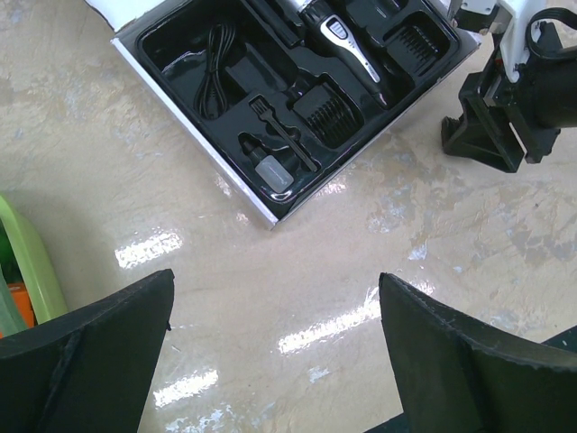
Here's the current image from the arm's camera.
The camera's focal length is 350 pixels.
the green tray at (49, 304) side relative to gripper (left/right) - Left.
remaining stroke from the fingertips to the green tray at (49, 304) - 0.039 m.
